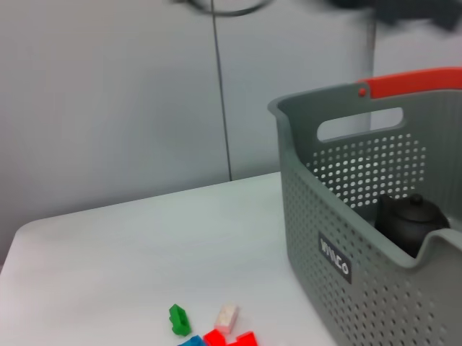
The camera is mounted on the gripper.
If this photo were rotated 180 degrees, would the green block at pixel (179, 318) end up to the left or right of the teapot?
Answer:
Right
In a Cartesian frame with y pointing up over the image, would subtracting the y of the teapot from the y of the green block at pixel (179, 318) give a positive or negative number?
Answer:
Negative
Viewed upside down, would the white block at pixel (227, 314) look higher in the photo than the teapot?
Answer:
Yes
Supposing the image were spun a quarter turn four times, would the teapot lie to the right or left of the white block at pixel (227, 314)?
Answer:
Right
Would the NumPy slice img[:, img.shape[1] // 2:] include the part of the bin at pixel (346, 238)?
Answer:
Yes
